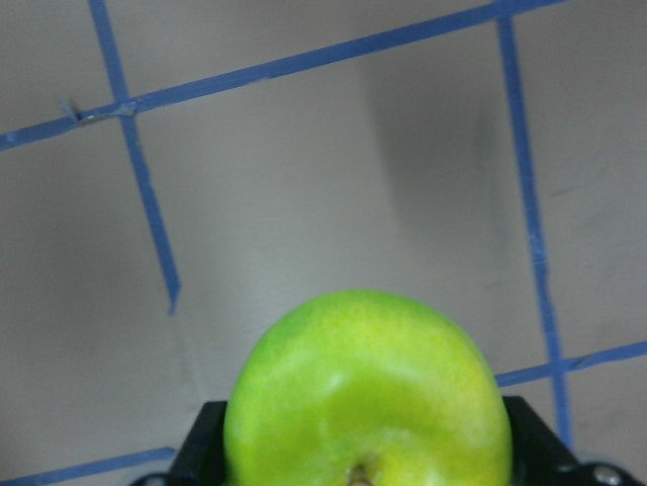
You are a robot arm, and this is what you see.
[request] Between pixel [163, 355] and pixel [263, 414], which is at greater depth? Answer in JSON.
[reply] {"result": "pixel [163, 355]"}
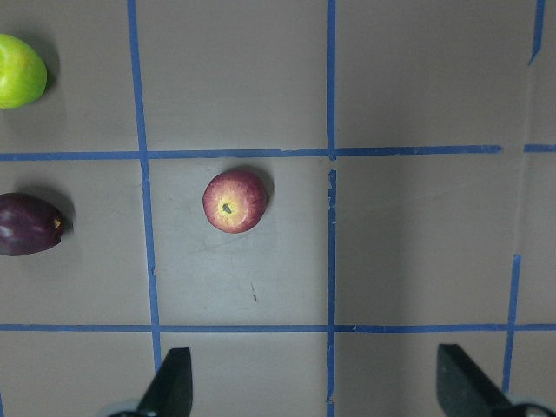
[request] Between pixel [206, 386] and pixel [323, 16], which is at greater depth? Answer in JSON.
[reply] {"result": "pixel [206, 386]"}
